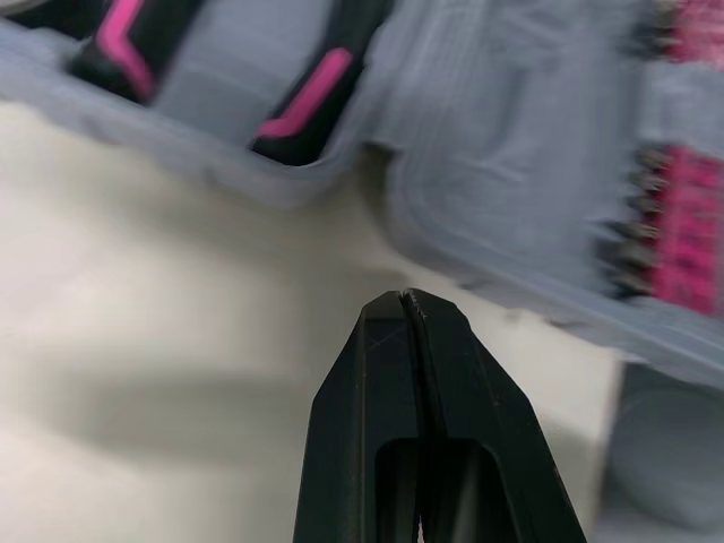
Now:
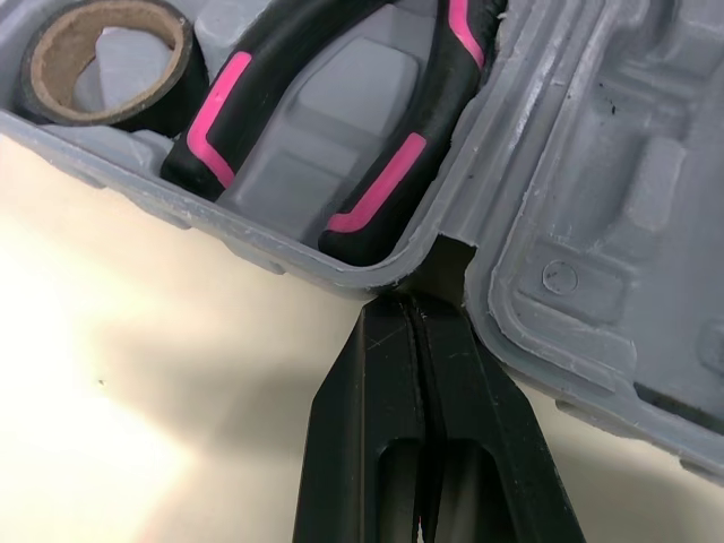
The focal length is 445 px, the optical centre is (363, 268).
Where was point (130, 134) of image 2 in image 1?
moved
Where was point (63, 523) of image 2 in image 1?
out of view
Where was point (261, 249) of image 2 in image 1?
moved
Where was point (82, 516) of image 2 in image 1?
out of view
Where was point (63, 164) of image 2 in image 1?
out of view
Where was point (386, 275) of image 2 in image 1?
moved
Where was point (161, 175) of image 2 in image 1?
moved
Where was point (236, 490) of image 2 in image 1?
out of view
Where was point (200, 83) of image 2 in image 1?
out of view
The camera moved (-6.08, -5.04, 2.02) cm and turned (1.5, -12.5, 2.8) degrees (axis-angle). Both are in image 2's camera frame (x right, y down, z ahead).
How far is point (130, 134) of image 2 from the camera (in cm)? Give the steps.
In image 1: it moved, so can't triangulate
Estimated depth ≈ 9.8 cm
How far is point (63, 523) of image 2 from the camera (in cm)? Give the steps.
In image 1: out of view, so can't triangulate
Estimated depth ≈ 8.9 cm
